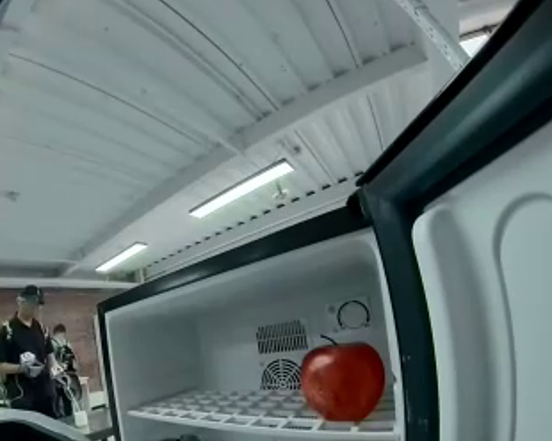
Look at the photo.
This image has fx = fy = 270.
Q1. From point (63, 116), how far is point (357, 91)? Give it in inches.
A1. 88.5 inches.

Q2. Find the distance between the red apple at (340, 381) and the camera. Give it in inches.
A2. 8.2 inches.

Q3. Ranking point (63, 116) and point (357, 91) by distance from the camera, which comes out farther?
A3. Point (357, 91).

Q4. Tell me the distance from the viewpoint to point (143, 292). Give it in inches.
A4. 11.8 inches.

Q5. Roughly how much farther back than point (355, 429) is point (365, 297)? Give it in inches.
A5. 7.8 inches.

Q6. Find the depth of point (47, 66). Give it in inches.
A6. 50.8 inches.

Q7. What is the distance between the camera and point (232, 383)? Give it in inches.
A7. 16.7 inches.

